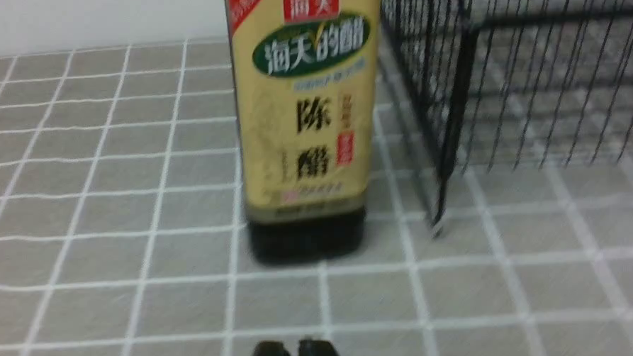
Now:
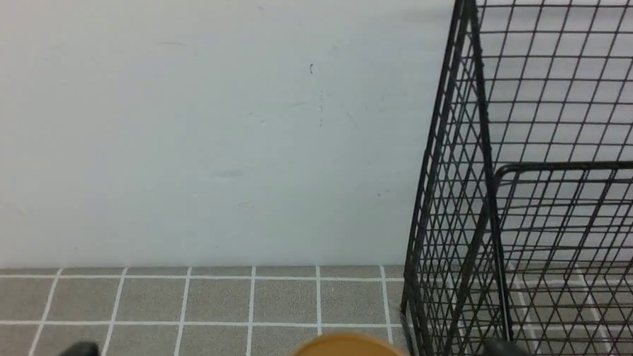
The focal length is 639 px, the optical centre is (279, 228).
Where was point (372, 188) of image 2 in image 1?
out of view
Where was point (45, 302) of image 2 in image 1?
[62, 68]
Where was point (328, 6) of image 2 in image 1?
out of view
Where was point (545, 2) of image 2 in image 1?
out of view
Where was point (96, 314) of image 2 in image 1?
[107, 71]
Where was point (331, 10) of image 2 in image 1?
out of view
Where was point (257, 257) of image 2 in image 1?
hidden
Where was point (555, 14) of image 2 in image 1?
out of view
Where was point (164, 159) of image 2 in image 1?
out of view
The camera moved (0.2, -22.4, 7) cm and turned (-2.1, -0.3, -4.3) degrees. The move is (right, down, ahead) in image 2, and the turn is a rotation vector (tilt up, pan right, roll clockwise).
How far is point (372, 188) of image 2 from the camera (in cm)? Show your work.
Match in image 1: out of view, so can't triangulate
Depth ≈ 44.3 cm
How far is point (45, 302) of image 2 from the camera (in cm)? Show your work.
Match in image 1: (62, 68)
Lens distortion: small
With the camera's turn undone = (62, 68) rotated by (2.1, 0.3, 4.3) degrees = (77, 27)
Disparity in y = 27 − 302 = -275 px
Pixels from centre = 27 − 228 = -201 px
Depth = (focal length × move down − pixels from centre × move ahead) ÷ disparity = (639 × (-22.4) − (-201) × 7) ÷ (-275) = (-14313.6 − (-1407)) ÷ (-275) = -12906.6 ÷ (-275) = 46.9 cm
